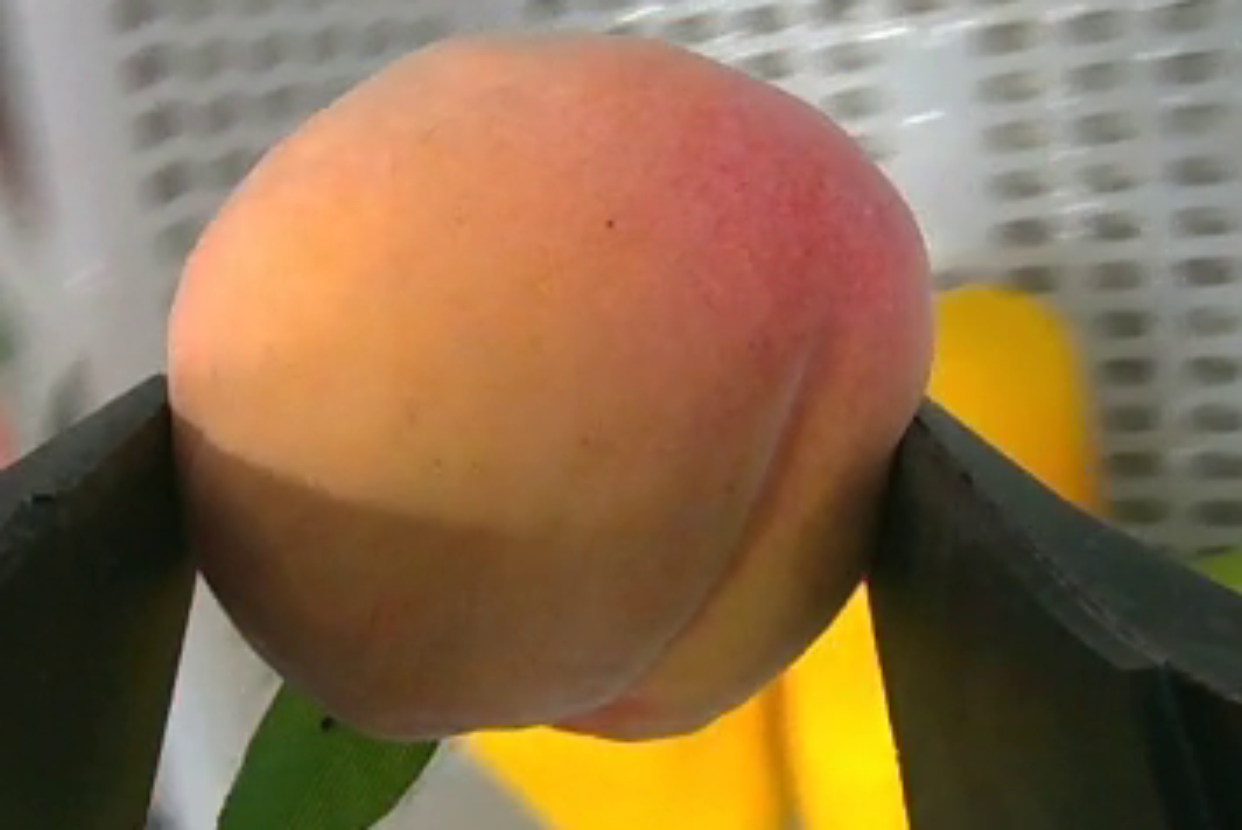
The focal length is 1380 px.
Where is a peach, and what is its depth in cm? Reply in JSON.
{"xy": [547, 344], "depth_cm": 11.1}
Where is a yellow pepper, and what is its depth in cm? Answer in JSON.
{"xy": [704, 807], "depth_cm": 25.3}
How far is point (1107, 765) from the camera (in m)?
0.077
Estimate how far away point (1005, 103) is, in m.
0.266
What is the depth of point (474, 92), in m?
0.121
